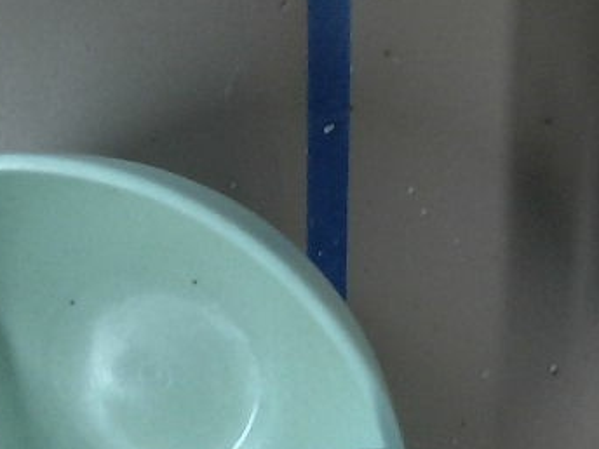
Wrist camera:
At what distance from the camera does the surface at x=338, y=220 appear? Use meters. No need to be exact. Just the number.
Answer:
0.20
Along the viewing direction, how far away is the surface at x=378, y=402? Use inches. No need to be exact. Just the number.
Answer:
6
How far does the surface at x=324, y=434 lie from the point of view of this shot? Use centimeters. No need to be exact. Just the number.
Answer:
18
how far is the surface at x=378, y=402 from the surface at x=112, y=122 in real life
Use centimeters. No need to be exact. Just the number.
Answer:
10
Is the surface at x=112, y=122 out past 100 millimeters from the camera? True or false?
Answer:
true
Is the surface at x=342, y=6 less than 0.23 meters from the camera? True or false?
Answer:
true
